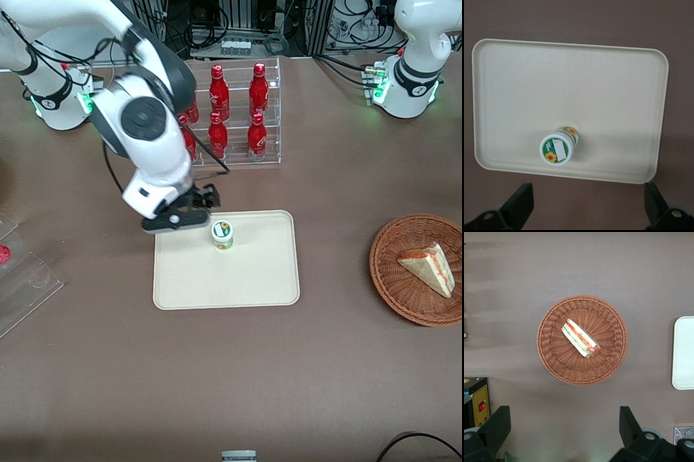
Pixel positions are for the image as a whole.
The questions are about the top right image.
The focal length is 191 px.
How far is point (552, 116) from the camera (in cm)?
39.0
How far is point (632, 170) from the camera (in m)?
0.398
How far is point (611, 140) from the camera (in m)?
0.391
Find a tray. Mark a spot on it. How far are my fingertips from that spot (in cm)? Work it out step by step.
Where the fingertips would meet: pixel (589, 184), depth: about 15.5 cm
Tray: pixel (565, 84), depth: about 37.9 cm
Ahead = object depth - fingertip depth = 37.9 - 15.5 = 22.4 cm
Right of the fingertips: about -6.3 cm
Down from the fingertips: about -12.2 cm
Straight-line distance = sqrt(ahead^2 + right^2 + down^2) = sqrt(22.4^2 + (-6.3)^2 + (-12.2)^2) = 26.3 cm
